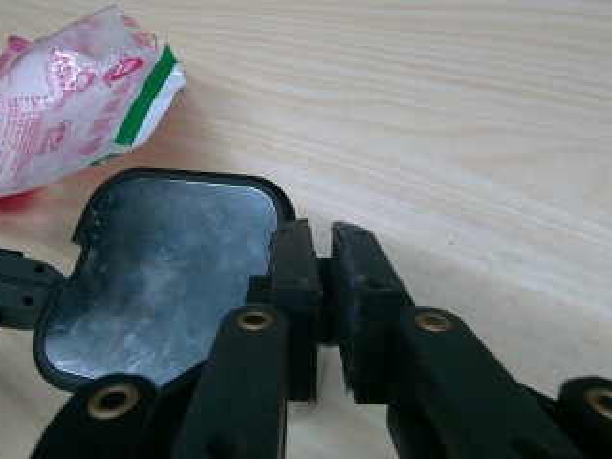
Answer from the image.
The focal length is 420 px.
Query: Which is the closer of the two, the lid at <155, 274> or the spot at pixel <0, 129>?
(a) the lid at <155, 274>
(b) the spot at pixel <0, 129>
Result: (a) the lid at <155, 274>
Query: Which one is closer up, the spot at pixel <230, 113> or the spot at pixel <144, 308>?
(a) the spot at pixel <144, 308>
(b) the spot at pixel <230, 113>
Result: (a) the spot at pixel <144, 308>
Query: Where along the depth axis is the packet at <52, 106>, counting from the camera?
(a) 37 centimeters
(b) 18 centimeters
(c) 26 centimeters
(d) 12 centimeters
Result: (c) 26 centimeters
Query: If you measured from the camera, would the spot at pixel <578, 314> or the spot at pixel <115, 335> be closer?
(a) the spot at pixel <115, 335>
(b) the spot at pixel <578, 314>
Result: (a) the spot at pixel <115, 335>
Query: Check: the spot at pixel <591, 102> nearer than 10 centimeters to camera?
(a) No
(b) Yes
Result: (a) No
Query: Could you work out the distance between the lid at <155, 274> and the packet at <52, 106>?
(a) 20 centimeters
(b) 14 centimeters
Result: (a) 20 centimeters
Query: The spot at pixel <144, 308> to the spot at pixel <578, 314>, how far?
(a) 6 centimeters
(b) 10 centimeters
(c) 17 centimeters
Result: (c) 17 centimeters
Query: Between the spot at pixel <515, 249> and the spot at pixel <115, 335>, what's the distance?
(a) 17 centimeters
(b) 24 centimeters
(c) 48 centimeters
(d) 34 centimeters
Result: (a) 17 centimeters
